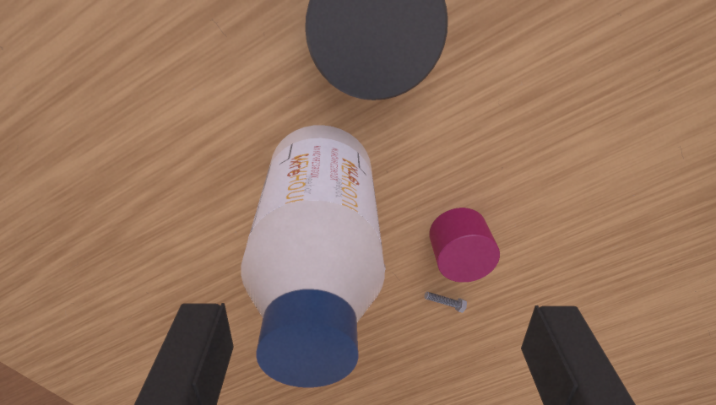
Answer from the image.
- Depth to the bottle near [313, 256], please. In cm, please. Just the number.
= 13.4
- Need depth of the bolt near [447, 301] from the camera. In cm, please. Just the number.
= 26.7
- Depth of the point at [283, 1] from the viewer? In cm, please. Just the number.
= 17.4
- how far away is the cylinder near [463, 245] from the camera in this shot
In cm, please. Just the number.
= 21.6
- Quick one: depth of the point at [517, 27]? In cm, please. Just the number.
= 18.3
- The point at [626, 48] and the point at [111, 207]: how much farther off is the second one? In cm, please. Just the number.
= 3.6
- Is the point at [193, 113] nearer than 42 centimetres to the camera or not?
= Yes.
